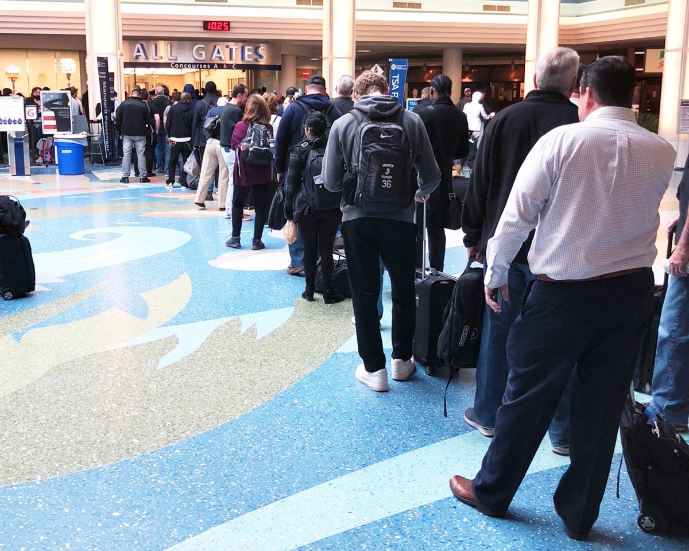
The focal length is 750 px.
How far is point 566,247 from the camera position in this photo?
239cm

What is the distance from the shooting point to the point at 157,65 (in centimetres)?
2578

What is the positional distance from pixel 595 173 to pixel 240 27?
75.8 feet

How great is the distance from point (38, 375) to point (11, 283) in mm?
1758

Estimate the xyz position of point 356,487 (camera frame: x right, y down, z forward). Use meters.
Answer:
(0.05, 0.86, 3.08)

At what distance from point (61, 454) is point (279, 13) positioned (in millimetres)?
22339

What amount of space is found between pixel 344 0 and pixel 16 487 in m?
20.5

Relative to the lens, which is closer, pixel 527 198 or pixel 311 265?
pixel 527 198

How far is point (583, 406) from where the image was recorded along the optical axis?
99.7 inches

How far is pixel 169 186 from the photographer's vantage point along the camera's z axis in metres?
13.1

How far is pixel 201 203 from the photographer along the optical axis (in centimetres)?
1038

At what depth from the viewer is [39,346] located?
4.77m

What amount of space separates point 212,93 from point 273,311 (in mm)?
7152

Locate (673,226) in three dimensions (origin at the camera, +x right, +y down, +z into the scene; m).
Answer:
(1.58, -0.24, 3.62)

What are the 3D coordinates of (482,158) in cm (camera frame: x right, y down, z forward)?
(59, -50, 323)

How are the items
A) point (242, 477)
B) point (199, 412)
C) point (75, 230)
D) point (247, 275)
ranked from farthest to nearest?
point (75, 230) → point (247, 275) → point (199, 412) → point (242, 477)

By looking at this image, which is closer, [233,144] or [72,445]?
[72,445]

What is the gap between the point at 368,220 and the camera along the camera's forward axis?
3.87 meters

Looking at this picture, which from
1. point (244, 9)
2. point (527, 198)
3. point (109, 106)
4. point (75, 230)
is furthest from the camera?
point (244, 9)

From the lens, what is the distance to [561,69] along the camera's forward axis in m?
3.11

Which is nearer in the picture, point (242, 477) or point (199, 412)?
point (242, 477)

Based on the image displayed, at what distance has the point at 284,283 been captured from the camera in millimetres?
6438

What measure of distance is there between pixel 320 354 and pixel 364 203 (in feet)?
4.20
